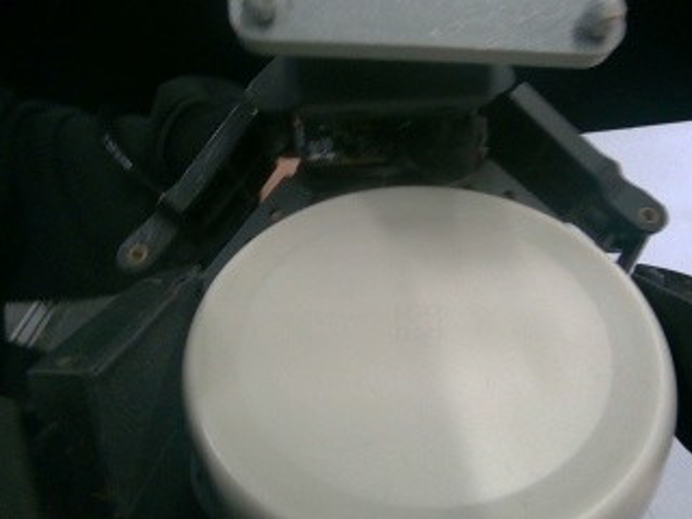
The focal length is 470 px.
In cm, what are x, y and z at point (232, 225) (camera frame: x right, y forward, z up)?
(-3.3, 13.8, 1.0)

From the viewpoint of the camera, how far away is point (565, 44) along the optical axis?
0.07 meters

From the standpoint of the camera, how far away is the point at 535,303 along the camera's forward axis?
7.5 cm

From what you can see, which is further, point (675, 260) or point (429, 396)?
point (675, 260)

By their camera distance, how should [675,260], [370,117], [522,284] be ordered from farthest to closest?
1. [675,260]
2. [370,117]
3. [522,284]

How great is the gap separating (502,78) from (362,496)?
8.2cm

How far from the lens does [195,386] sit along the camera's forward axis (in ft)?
0.23

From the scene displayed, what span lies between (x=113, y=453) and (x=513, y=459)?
0.05 meters

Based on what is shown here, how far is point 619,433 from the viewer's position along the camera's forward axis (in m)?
0.06

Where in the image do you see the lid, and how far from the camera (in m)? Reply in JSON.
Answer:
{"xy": [429, 347], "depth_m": 0.072}

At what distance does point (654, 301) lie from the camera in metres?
0.08

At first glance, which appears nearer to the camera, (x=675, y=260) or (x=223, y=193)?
(x=223, y=193)

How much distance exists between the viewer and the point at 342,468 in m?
0.06

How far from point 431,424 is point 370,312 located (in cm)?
2.1

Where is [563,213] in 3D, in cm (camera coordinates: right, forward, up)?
(5.7, 12.0, 1.2)

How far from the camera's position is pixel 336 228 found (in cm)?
8.9

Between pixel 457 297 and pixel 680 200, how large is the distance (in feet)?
1.35

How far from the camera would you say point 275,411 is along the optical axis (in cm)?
6.6
